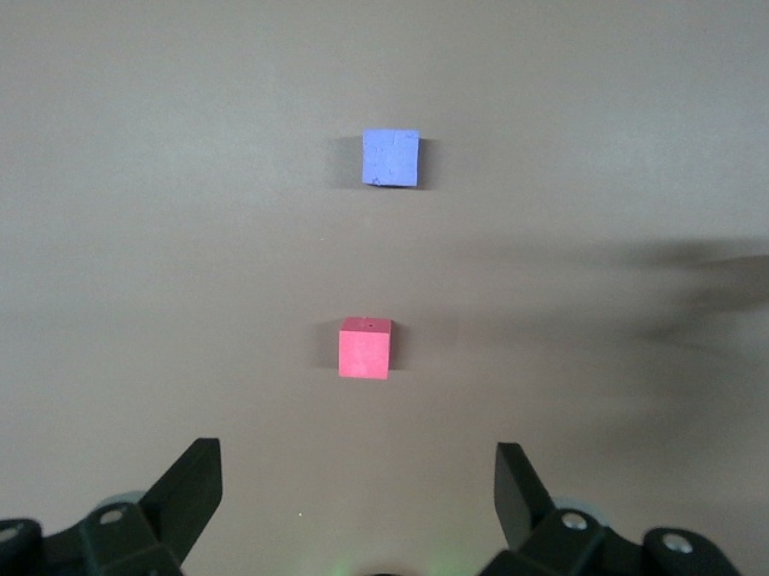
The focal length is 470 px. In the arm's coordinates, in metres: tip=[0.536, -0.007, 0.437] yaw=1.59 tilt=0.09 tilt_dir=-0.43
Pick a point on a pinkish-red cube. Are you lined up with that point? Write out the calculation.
Pinkish-red cube: at (364, 336)
Going straight down, the gripper lands at: (393, 283)
Error right in the picture: about -0.034 m
Error up in the picture: about -0.053 m
Picture right, in the arm's axes = (cos(yaw), sin(yaw)) = (cos(1.59), sin(1.59)) = (-0.019, 1.000)
Picture up, in the arm's axes = (-sin(yaw), cos(yaw)) = (-1.000, -0.019)
Move = error right * picture right + error up * picture up = -0.034 * (-0.019, 1.000) + (-0.053) * (-1.000, -0.019) = (0.054, -0.033) m
New position = tip + move = (0.536, -0.007) + (0.054, -0.033) = (0.590, -0.040) m
Distance to move = sqrt(0.054^2 + (-0.033)^2) = 0.063 m
Lined up (within 0.02 m)? 0.063 >= 0.02, so no
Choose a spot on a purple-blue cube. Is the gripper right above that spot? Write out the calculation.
Purple-blue cube: at (391, 150)
Going straight down, the gripper lands at: (393, 283)
Error right in the picture: about 0.002 m
Error up in the picture: about 0.157 m
Picture right, in the arm's axes = (cos(yaw), sin(yaw)) = (cos(1.59), sin(1.59)) = (-0.019, 1.000)
Picture up, in the arm's axes = (-sin(yaw), cos(yaw)) = (-1.000, -0.019)
Move = error right * picture right + error up * picture up = 0.002 * (-0.019, 1.000) + 0.157 * (-1.000, -0.019) = (-0.157, -0.001) m
New position = tip + move = (0.536, -0.007) + (-0.157, -0.001) = (0.379, -0.008) m
Distance to move = sqrt((-0.157)^2 + (-0.001)^2) = 0.157 m
Lined up (within 0.02 m)? 0.157 >= 0.02, so no
